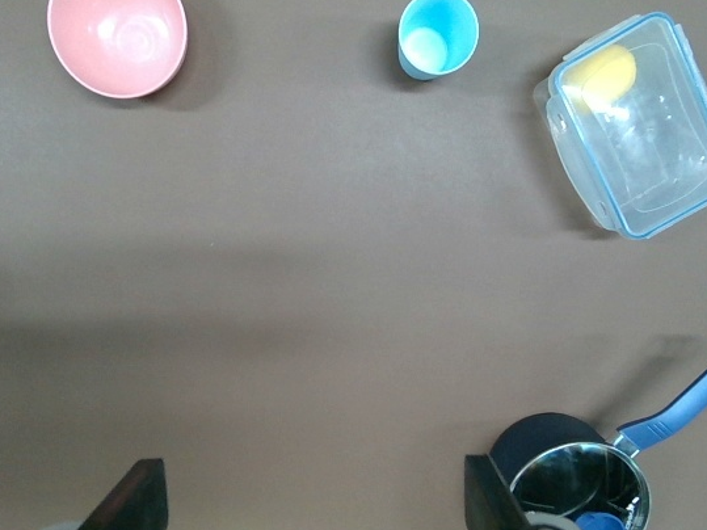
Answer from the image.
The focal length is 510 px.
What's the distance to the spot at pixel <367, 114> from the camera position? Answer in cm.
57 centimeters.
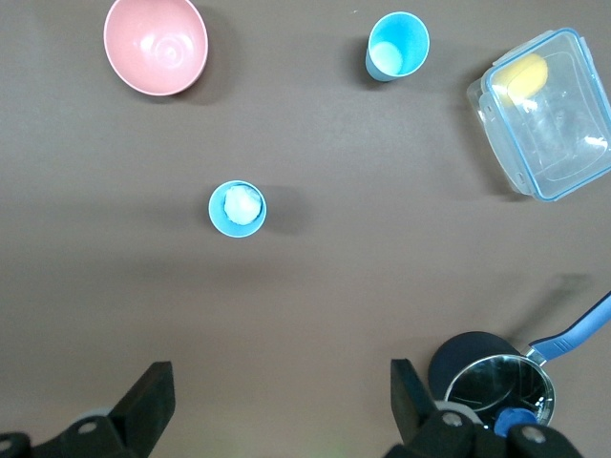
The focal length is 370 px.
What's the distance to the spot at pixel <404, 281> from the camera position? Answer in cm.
60 centimeters.
